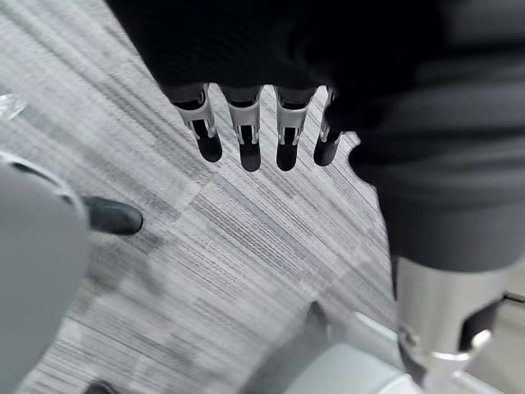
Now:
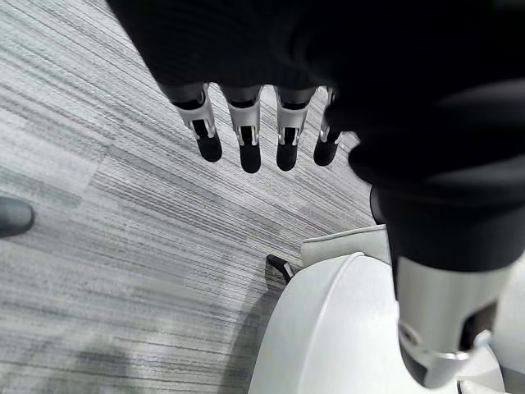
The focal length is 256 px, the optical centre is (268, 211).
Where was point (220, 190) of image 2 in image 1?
[292, 229]
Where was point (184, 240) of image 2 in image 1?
[247, 267]
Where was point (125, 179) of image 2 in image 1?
[218, 204]
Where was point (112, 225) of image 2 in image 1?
[197, 242]
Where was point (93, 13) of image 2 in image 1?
hidden
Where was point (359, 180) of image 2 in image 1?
hidden
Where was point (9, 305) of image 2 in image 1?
[108, 287]
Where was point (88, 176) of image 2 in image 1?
[190, 197]
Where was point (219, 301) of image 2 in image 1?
[259, 329]
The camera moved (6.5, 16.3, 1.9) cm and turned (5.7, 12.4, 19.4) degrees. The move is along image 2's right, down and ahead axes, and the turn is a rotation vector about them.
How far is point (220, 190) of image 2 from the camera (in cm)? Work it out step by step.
Same point in image 1: (292, 229)
Lens distortion: small
Corrected for the turn = (292, 229) rotated by (-5.7, -12.4, -19.4) degrees = (246, 255)
Shift in y = 255 - 190 = 65 px
Pixels from centre = 255 - 211 = 44 px
Depth = (focal length * move down - pixels from centre * move ahead) / shift = (256 * 16.3 - 44 * 1.9) / 65 = (4172.8 - 83.6) / 65 = 4089.2 / 65 = 62.9 cm
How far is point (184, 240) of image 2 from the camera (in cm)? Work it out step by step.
Same point in image 1: (247, 267)
Lens distortion: small
Corrected for the turn = (247, 267) rotated by (-5.7, -12.4, -19.4) degrees = (215, 310)
Shift in y = 310 - 240 = 70 px
Pixels from centre = 310 - 211 = 99 px
Depth = (focal length * move down - pixels from centre * move ahead) / shift = (256 * 16.3 - 99 * 1.9) / 70 = (4172.8 - 188.1) / 70 = 3984.7 / 70 = 56.9 cm
